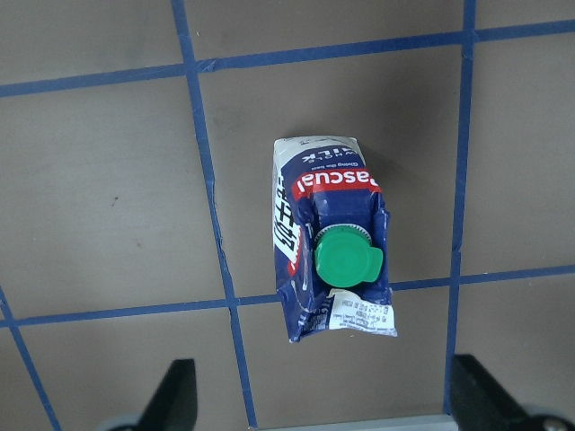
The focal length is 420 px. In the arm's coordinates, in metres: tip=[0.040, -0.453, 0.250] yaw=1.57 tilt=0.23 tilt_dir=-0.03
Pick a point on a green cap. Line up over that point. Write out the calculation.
Green cap: at (348, 260)
Spot straight below the gripper: (313, 290)
Gap right in the picture ≈ 0.019 m
Gap up in the picture ≈ 0.015 m
Picture right, in the arm's axes = (cos(yaw), sin(yaw)) = (cos(1.57), sin(1.57)) = (0.001, 1.000)
Picture up, in the arm's axes = (-sin(yaw), cos(yaw)) = (-1.000, 0.001)
Move = gap right · picture right + gap up · picture up = 0.019 · (0.001, 1.000) + 0.015 · (-1.000, 0.001) = (-0.015, 0.019) m
New position = tip + move = (0.040, -0.453) + (-0.015, 0.019) = (0.025, -0.434) m
Length of the move = √((-0.015)² + 0.019²) = 0.024 m
Lined up before moving (within 0.02 m)? 0.024 ≥ 0.02, so no
